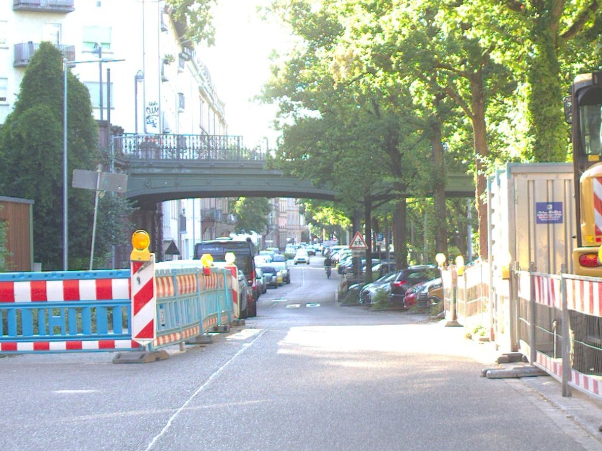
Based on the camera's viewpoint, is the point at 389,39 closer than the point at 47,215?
Yes

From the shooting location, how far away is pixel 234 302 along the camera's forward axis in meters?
30.2

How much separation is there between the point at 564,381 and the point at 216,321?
10109 mm

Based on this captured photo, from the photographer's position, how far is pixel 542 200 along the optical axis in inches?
817

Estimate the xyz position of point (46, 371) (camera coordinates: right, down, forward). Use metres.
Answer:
(-2.79, 1.59, 19.62)

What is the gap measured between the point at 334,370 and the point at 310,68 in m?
32.0

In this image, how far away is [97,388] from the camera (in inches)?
663

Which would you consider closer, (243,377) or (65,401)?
(65,401)

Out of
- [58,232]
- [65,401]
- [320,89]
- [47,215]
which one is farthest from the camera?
[320,89]

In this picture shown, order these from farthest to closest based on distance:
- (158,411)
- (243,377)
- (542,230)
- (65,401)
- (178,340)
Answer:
(178,340)
(542,230)
(243,377)
(65,401)
(158,411)

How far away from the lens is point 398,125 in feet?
185

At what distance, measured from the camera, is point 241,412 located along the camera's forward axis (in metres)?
14.1

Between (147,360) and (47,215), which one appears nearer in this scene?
(147,360)

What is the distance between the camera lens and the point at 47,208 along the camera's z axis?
48.4m

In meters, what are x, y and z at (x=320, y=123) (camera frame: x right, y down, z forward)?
(0.65, -3.34, 58.80)

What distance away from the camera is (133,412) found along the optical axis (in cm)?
1441

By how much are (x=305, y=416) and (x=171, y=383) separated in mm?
3963

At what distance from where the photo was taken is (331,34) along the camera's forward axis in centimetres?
5051

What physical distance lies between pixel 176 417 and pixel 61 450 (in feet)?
6.58

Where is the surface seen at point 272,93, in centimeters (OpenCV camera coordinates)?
(-80, -375, 5104)

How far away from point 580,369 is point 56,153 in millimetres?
39374

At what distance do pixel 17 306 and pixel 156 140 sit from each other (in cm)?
5715

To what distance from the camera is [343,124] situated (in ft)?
196
